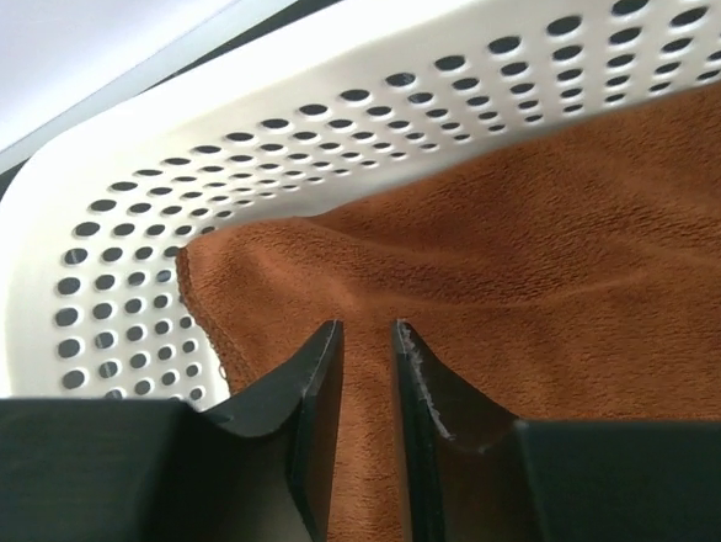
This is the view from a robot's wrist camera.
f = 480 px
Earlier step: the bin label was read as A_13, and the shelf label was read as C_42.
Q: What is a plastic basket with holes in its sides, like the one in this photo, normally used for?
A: Holding or carrying laundry
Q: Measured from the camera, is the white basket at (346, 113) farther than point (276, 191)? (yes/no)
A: no
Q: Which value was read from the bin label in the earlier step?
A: A_13
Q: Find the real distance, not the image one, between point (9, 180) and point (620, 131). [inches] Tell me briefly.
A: About 12.6 inches, straight-line.
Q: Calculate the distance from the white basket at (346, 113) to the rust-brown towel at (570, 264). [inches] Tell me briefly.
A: roughly 3.5 inches
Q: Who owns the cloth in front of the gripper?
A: The photo can't tell us who owns the cloth.
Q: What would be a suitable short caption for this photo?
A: Gripper over a brown towel in a white basket
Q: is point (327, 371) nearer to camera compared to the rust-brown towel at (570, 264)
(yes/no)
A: yes
